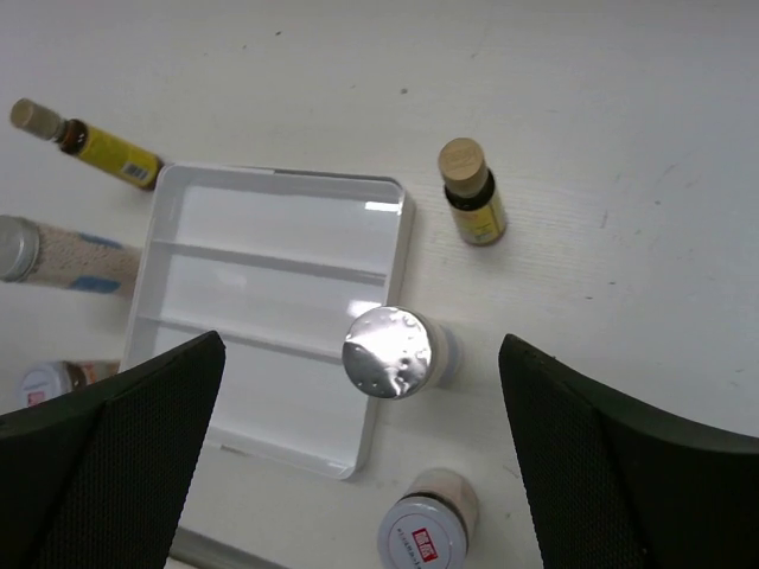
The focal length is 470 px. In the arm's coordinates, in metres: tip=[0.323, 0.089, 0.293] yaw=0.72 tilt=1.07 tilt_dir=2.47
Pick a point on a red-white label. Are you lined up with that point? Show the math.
Red-white label: at (425, 545)
Spot straight below the gripper: (443, 353)
Offset right in the image ≈ -0.021 m
Offset up in the image ≈ -0.130 m
Image right, in the arm's axes = (cos(yaw), sin(yaw)) = (cos(0.72), sin(0.72)) = (0.752, 0.659)
Image up, in the arm's axes = (-sin(yaw), cos(yaw)) = (-0.659, 0.752)
Move = offset right × image right + offset up × image up = -0.021 × (0.752, 0.659) + (-0.130) × (-0.659, 0.752) = (0.070, -0.112) m
Target = tip + move = (0.323, 0.089) + (0.070, -0.112) = (0.393, -0.023) m
Distance to move = √(0.070² + (-0.112)²) = 0.132 m
Lined up (within 0.02 m)? 0.132 ≥ 0.02, so no
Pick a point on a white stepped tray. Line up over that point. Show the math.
White stepped tray: at (269, 260)
Spot straight below the gripper: (443, 353)
Offset right in the image ≈ -0.202 m
Offset up in the image ≈ 0.097 m
Image right, in the arm's axes = (cos(yaw), sin(yaw)) = (cos(0.72), sin(0.72)) = (0.752, 0.659)
Image up, in the arm's axes = (-sin(yaw), cos(yaw)) = (-0.659, 0.752)
Move = offset right × image right + offset up × image up = -0.202 × (0.752, 0.659) + 0.097 × (-0.659, 0.752) = (-0.216, -0.060) m
Target = tip + move = (0.323, 0.089) + (-0.216, -0.060) = (0.107, 0.029) m
Distance to move = √((-0.216)² + (-0.060)²) = 0.224 m
Lined up already (within 0.02 m)? 0.224 ≥ 0.02, so no
